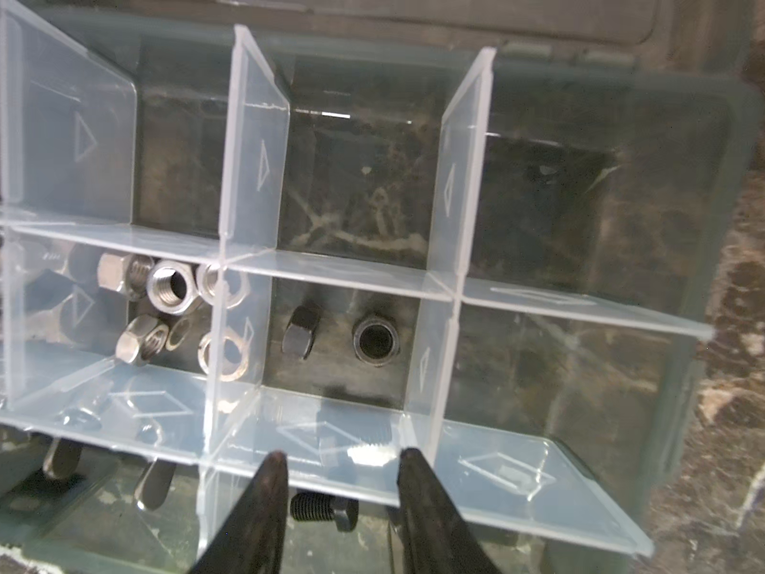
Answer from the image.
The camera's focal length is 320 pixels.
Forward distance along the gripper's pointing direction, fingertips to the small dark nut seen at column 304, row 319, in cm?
Still 5.9 cm.
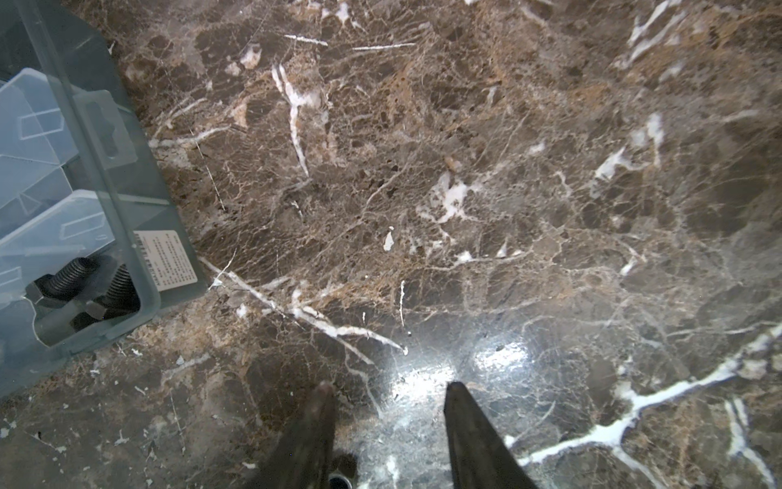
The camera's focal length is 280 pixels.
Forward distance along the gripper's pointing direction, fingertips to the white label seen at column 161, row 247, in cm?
Still 8.3 cm.
